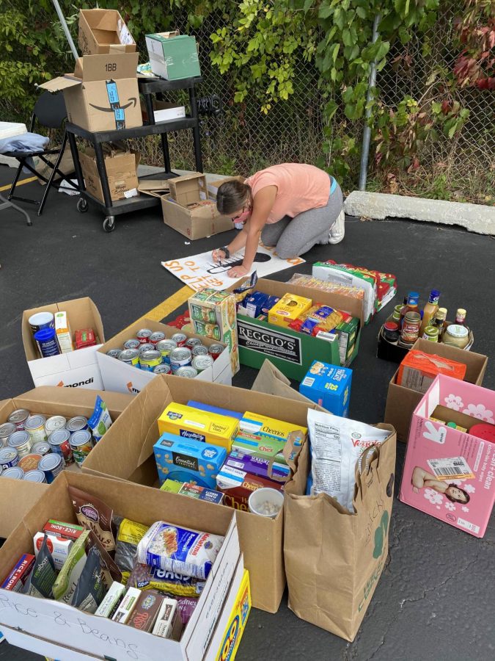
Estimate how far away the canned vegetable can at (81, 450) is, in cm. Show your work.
Endpoints: (80, 430), (80, 466)
Real span: about 16.2 cm
Span in the image = 466 - 430 = 36 px
Focal length: about 490 px
Depth = focal length * real span / span in the image = 490 * 16.2 / 36 = 220.5 cm
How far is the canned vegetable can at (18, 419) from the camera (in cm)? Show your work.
Endpoints: (24, 409), (14, 430)
Real span: about 11.2 cm
Span in the image = sqrt((24 - 14)^2 + (430 - 409)^2) = 23 px
Depth = focal length * real span / span in the image = 490 * 11.2 / 23 = 238.6 cm
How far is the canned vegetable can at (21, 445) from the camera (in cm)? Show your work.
Endpoints: (20, 430), (20, 457)
Real span: about 12.2 cm
Span in the image = 457 - 430 = 27 px
Depth = focal length * real span / span in the image = 490 * 12.2 / 27 = 221.4 cm
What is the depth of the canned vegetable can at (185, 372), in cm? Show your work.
Endpoints: (174, 372), (197, 375)
Real span: about 12.1 cm
Span in the image = sqrt((197 - 174)^2 + (375 - 372)^2) = 23 px
Depth = focal length * real span / span in the image = 490 * 12.1 / 23 = 257.8 cm
